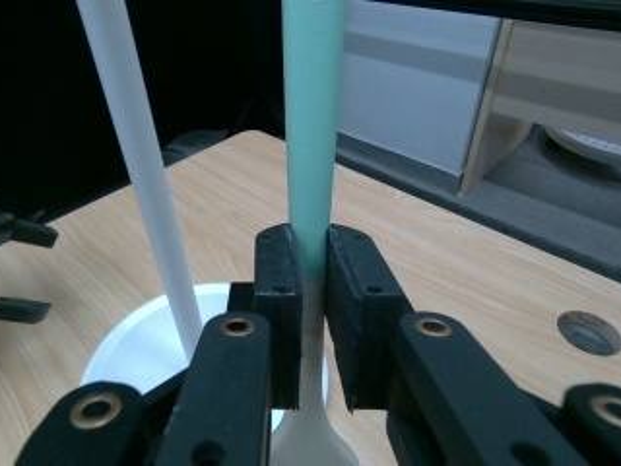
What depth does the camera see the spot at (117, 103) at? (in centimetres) Roughly 18.6 centimetres
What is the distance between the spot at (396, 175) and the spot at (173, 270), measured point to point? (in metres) Roughly 1.574 metres
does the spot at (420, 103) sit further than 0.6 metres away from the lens Yes
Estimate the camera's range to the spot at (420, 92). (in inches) Roughly 60.6 inches
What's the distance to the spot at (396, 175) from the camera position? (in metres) Roughly 1.753 metres
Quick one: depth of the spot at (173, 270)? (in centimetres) Roughly 26.2 centimetres
